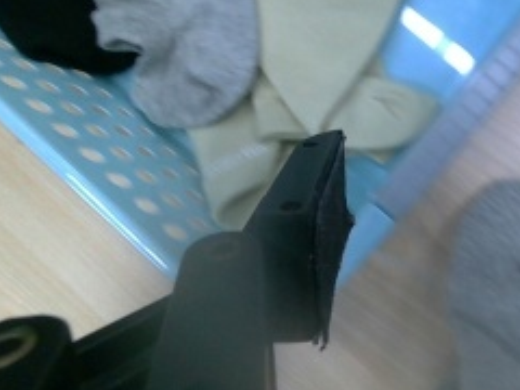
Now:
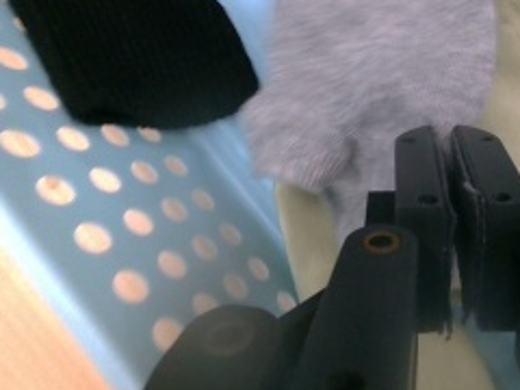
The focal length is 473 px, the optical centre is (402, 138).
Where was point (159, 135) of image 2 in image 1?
[89, 76]
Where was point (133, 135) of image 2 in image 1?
[69, 72]
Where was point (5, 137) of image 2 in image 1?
out of view
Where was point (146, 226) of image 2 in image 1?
[79, 110]
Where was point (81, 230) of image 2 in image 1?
[33, 100]
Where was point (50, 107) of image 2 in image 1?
[7, 47]
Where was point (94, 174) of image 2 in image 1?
[41, 81]
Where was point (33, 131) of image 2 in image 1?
out of view
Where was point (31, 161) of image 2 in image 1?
out of view
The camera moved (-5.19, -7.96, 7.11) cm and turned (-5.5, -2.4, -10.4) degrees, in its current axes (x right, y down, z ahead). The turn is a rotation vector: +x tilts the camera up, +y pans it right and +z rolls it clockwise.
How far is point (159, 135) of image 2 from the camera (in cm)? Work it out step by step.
In image 1: (89, 76)
Lens distortion: small
Corrected for the turn = (89, 76) rotated by (5.5, 2.4, 10.4) degrees = (130, -22)
Parallax in y = -22 − 135 = -157 px
Pixels from centre = -22 − 138 = -160 px
Depth = (focal length × move down − pixels from centre × move ahead) ÷ parallax = (473 × (-7.96) − (-160) × 7.11) ÷ (-157) = (-3765.08 − (-1137.6)) ÷ (-157) = -2627.48 ÷ (-157) = 16.7 cm
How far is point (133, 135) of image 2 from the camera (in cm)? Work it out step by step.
In image 1: (69, 72)
Lens distortion: small
Corrected for the turn = (69, 72) rotated by (5.5, 2.4, 10.4) degrees = (111, -30)
Parallax in y = -30 − 135 = -165 px
Pixels from centre = -30 − 138 = -168 px
Depth = (focal length × move down − pixels from centre × move ahead) ÷ parallax = (473 × (-7.96) − (-168) × 7.11) ÷ (-165) = (-3765.08 − (-1194.48)) ÷ (-165) = -2570.6 ÷ (-165) = 15.6 cm
